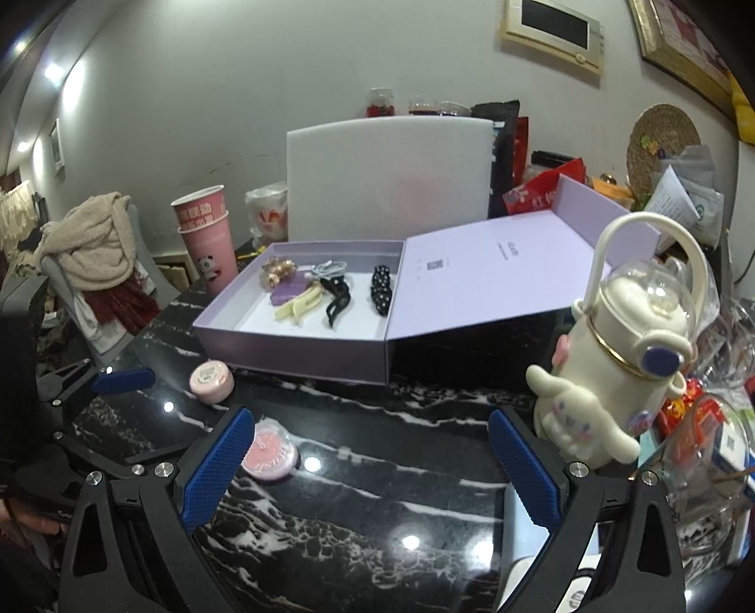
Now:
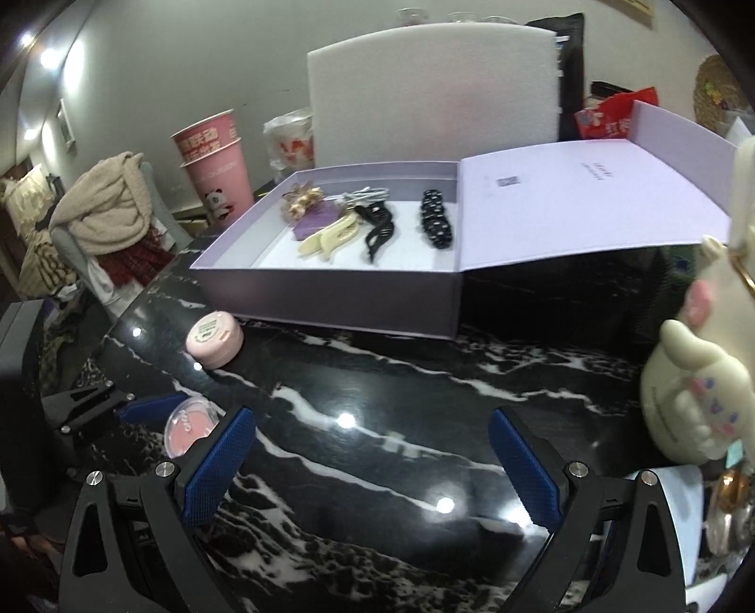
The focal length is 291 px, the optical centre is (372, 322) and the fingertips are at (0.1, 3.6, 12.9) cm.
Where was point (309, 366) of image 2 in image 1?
[285, 403]
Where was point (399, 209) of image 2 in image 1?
[355, 280]
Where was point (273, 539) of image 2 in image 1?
[262, 520]
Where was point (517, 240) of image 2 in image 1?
[429, 317]
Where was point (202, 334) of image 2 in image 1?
[203, 377]
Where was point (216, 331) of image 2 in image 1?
[214, 376]
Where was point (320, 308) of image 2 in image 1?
[291, 362]
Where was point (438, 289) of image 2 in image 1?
[374, 352]
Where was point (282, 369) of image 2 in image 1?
[265, 406]
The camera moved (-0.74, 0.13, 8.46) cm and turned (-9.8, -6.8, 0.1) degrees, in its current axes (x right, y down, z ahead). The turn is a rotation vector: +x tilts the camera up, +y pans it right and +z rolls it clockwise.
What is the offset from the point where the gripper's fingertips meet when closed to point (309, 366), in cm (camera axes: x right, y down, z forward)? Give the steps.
In image 1: (285, 403)
Lens distortion: too large to triangulate
Depth by eye ~ 20.0 cm
Right of the camera = (x - centre x) * depth / focal length = (309 - 372) * 20.0 / 291 = -4.3 cm
Down from the camera = (y - centre y) * depth / focal length = (366 - 322) * 20.0 / 291 = 3.0 cm
Offset = (right, down, depth) - fingertips = (-4.3, 3.0, 20.0) - (0.1, 3.6, 12.9) = (-4.4, -0.6, 7.1) cm
Between the fingers? no
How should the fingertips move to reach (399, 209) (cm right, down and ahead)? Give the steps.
In image 1: (355, 280)
Lens distortion: too large to triangulate
Depth by eye ~ 33.3 cm
Right of the camera ~ 3.3 cm
Down from the camera ~ -13.7 cm
Offset = (right, down, depth) - fingertips = (3.3, -13.7, 33.3) - (0.1, 3.6, 12.9) = (3.2, -17.3, 20.4) cm
Between the fingers? no
